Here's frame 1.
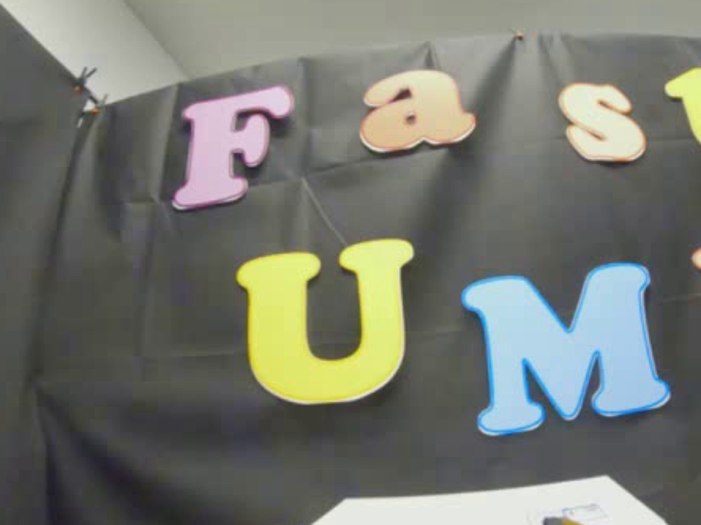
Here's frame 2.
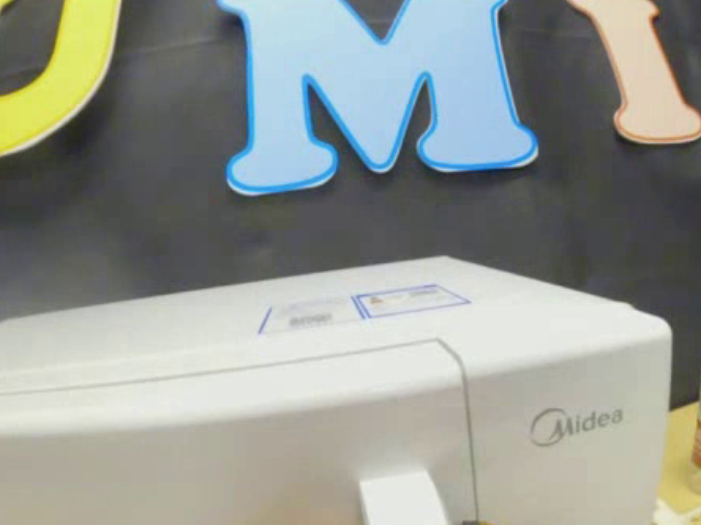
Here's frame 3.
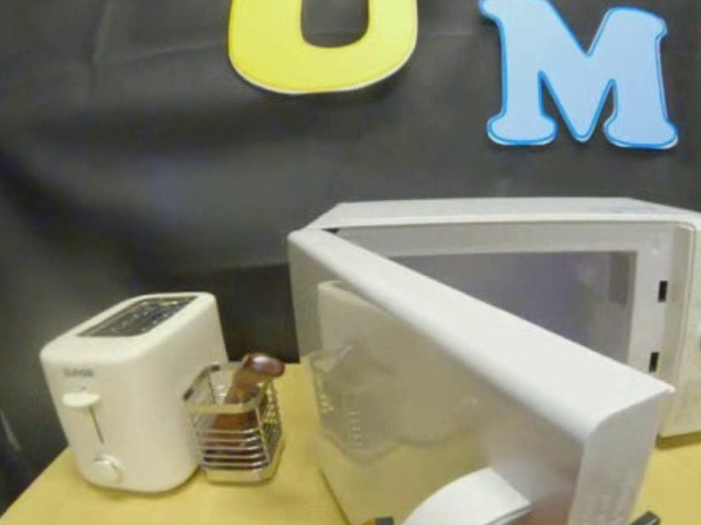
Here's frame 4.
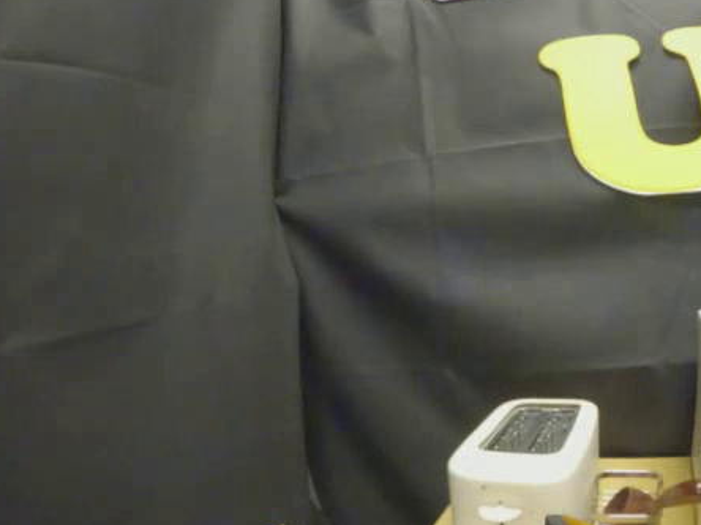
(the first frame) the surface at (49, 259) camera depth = 112.8 centimetres
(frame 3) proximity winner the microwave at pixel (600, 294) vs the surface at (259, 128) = the microwave at pixel (600, 294)
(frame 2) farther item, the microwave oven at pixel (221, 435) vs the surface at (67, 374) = the surface at (67, 374)
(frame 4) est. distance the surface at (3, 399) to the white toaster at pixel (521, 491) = 61.1 centimetres
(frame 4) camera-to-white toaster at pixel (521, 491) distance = 41.7 centimetres
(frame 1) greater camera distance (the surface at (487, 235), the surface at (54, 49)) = the surface at (54, 49)
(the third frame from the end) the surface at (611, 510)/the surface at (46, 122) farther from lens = the surface at (46, 122)
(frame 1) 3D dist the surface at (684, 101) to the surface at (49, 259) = 169.9 centimetres
